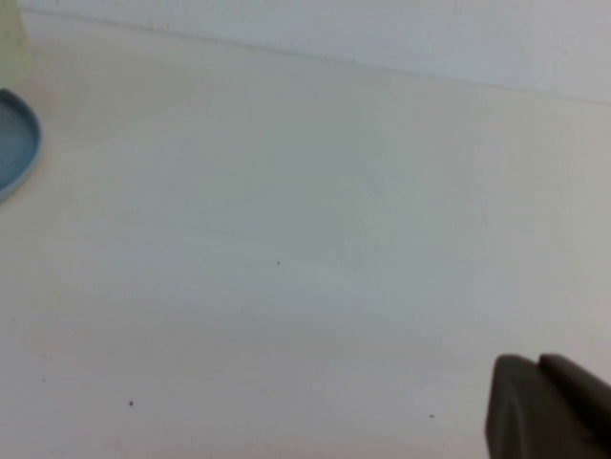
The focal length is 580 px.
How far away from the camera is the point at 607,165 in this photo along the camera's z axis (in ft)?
1.668

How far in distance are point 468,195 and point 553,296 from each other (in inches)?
4.05

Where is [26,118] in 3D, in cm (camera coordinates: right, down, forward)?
(-19.2, -8.6, 40.5)

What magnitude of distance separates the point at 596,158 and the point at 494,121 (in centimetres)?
9.3

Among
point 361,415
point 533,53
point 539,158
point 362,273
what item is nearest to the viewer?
point 361,415

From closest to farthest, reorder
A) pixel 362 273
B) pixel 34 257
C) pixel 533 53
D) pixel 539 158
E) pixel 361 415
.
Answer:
1. pixel 361 415
2. pixel 34 257
3. pixel 362 273
4. pixel 539 158
5. pixel 533 53

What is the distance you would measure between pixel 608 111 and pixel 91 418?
567 mm

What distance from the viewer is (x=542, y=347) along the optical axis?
1.101 feet

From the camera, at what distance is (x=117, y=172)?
384 mm

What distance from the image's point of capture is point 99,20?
542mm

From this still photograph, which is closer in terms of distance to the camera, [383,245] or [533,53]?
[383,245]

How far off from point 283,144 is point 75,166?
0.149 meters

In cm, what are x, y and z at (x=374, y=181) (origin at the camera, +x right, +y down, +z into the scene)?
(5.3, -4.5, 43.0)

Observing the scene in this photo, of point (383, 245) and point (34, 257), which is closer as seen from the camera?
point (34, 257)

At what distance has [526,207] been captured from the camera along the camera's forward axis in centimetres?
43.9

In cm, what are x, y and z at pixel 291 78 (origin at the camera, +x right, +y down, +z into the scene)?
(-1.1, -14.8, 52.6)

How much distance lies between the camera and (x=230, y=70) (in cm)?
51.7

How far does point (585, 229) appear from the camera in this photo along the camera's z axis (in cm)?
43.1

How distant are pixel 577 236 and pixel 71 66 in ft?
1.354

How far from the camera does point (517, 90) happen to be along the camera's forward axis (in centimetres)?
59.0

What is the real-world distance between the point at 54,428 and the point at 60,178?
0.579 feet

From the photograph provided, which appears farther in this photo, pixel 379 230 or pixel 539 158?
pixel 539 158

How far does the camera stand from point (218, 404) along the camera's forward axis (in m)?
0.271
